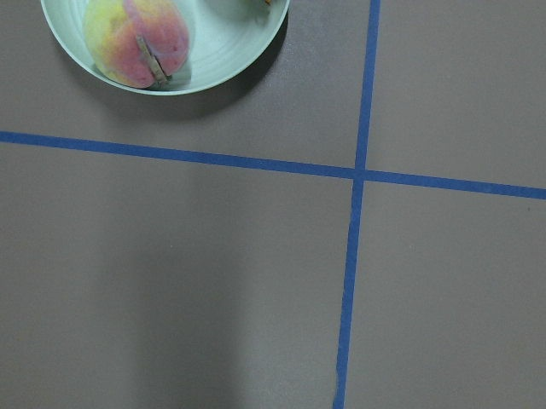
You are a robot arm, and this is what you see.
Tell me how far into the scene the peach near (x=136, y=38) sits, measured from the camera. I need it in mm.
304
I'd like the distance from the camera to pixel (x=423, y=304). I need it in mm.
367
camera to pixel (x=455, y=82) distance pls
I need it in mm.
382
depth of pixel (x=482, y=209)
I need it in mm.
374
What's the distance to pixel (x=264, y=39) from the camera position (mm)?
360
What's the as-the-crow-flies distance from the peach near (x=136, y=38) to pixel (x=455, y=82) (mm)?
293
